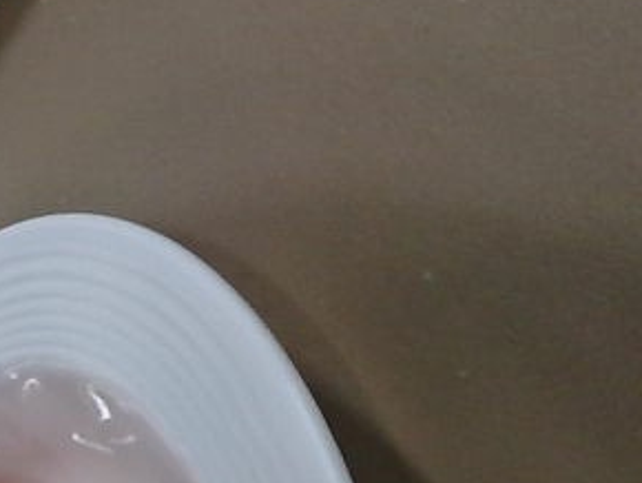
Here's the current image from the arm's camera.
Check the photo: how much farther is point x=67, y=3 than point x=501, y=384, in inches?
How much farther point x=67, y=3 is than point x=501, y=384 from the camera: 3.1 inches.

Which is nearer to the camera, would you say: point x=164, y=200 or point x=36, y=280?
Looking at point x=164, y=200 and point x=36, y=280, the camera sits closer to point x=36, y=280.

Compute the depth of point x=459, y=335 in camera coordinates. [inches]
The distance between the camera and point x=459, y=335 comes out to 7.0 inches.

Find the depth of point x=450, y=27. [inches]
The camera is separated from point x=450, y=27 by 7.2 inches.

Estimate how far from the lens point x=446, y=329 is. [inches]
In camera coordinates, point x=446, y=329 has a depth of 7.0 inches.

What is the distance between point x=450, y=27 and point x=446, y=329, measured point to point, in inches?
The Euclidean distance from point x=450, y=27 to point x=446, y=329 measures 2.1 inches.

